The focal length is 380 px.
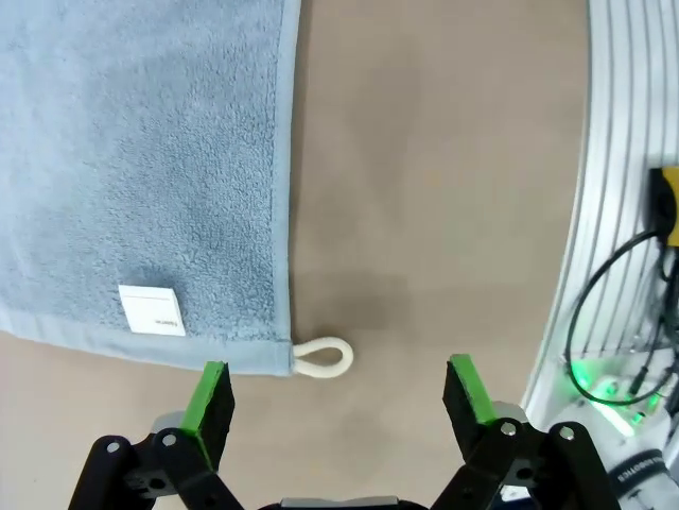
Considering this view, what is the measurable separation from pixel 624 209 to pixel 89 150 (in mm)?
452

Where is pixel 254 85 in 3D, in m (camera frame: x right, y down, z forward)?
(-0.037, -0.077, 0.155)

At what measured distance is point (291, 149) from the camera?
165 mm

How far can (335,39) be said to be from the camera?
150 millimetres

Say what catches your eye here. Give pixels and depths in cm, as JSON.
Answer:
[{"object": "towel", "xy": [139, 159], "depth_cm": 16.2}]

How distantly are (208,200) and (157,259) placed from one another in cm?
4.1

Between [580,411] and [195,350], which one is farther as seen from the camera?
[580,411]

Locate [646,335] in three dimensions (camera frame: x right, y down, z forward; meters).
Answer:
(0.387, 0.092, 0.367)

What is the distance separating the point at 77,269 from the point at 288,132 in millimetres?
136

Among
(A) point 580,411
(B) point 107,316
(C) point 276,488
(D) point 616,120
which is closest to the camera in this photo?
(B) point 107,316

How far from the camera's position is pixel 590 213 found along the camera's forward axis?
32.0 centimetres

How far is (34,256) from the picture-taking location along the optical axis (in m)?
0.173

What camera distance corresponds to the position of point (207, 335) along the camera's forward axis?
18.9 cm

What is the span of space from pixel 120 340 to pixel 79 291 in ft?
0.120

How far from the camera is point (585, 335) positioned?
362mm

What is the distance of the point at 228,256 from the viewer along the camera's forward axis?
0.585ft

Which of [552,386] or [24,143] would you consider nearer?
[24,143]

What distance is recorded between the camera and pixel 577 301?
350 millimetres
